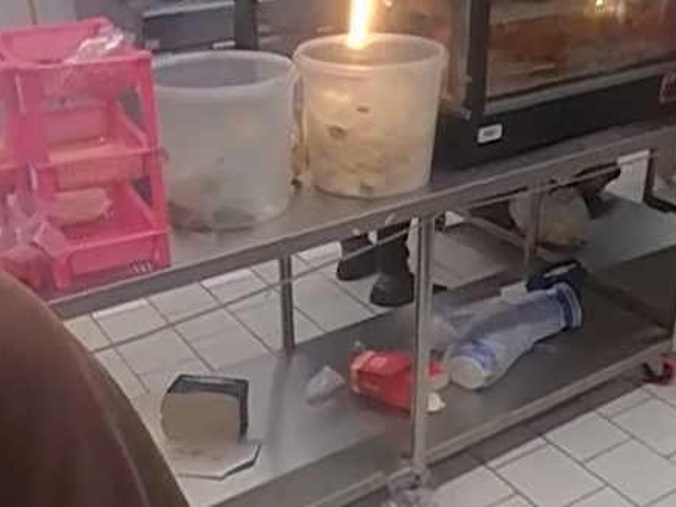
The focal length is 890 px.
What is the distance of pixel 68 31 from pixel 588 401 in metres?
1.59

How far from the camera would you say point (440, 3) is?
65.22 inches

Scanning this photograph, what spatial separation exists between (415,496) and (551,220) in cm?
109.8

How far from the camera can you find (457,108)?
5.530 feet

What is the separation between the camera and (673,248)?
2.37 m

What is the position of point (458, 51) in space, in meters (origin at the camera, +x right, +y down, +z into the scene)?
(0.223, -0.373, 1.645)

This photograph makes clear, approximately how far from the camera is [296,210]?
1.59 metres

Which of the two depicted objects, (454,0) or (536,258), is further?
(536,258)

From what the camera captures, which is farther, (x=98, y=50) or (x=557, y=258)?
(x=557, y=258)

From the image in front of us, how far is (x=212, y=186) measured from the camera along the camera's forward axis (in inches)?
62.95

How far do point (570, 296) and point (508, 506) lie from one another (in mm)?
596

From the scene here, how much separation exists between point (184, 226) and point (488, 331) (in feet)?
3.40

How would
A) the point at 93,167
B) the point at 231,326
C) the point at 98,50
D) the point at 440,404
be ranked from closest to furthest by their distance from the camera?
the point at 98,50
the point at 93,167
the point at 440,404
the point at 231,326

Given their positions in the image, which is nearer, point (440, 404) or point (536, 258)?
point (440, 404)

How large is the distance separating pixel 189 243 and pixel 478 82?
1.976ft

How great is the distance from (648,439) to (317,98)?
128.2 centimetres

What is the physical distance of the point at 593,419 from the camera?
93.18 inches

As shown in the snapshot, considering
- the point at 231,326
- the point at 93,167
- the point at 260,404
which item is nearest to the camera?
the point at 93,167

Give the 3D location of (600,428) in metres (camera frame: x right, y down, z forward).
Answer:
(0.692, 0.462, 2.338)

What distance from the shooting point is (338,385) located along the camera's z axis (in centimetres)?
225.8

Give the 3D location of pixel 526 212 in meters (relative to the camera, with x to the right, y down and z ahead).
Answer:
(0.532, -0.116, 2.509)

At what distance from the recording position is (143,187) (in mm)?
1516

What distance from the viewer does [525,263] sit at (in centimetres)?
271.2
